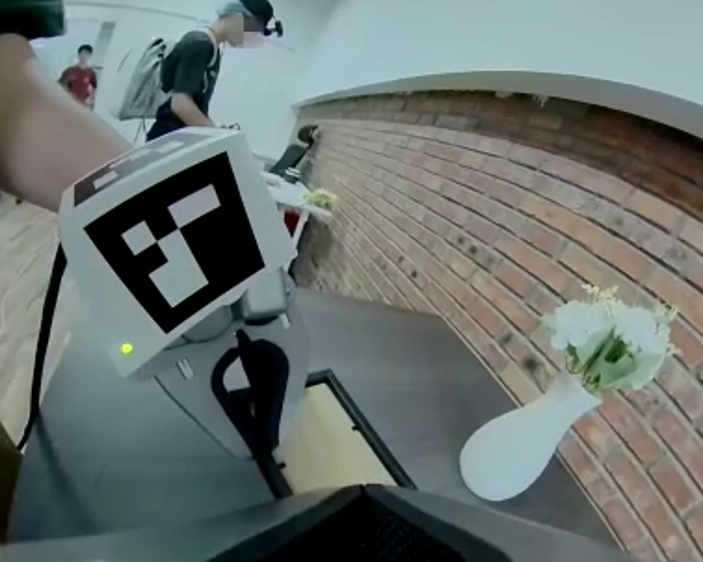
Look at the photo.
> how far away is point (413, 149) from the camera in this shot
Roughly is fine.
It's 1.18 meters away.
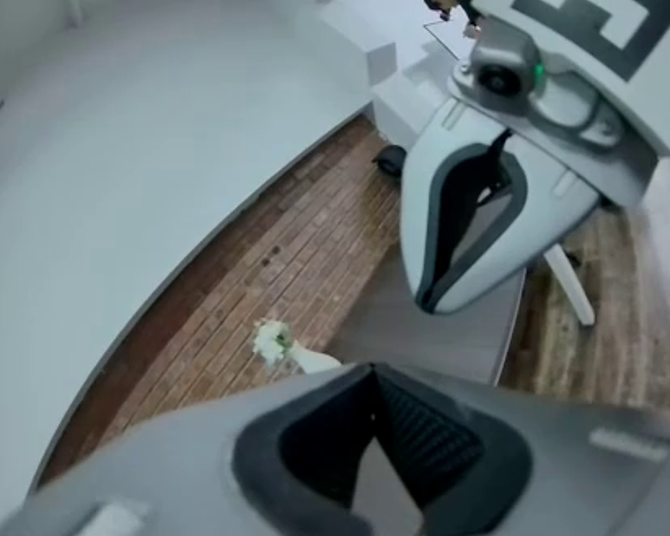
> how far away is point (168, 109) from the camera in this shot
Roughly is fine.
It's 0.87 meters away.
